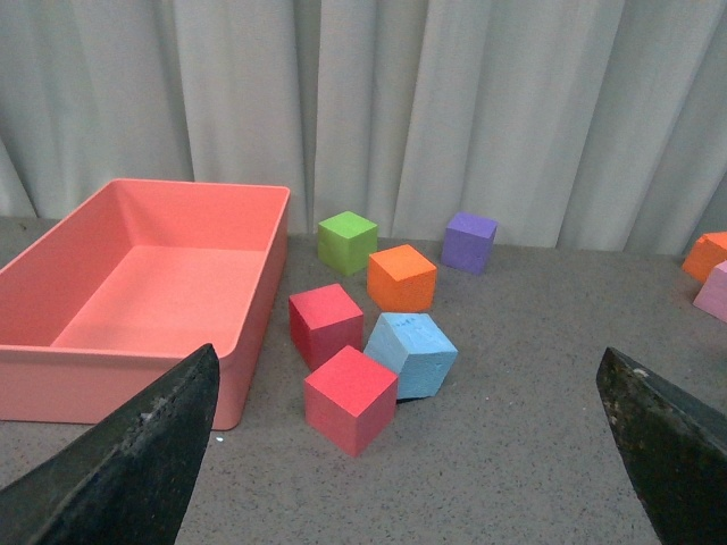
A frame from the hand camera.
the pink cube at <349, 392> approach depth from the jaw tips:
20 cm
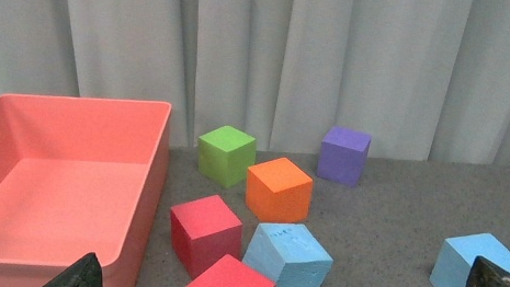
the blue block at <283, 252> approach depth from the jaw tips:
25 cm
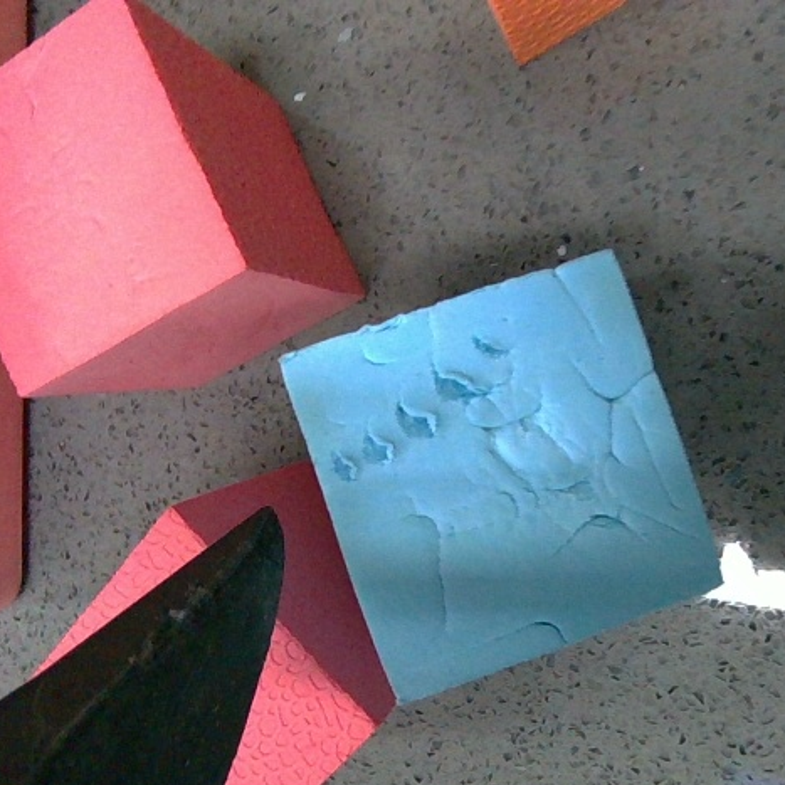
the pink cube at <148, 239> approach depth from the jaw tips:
4 cm
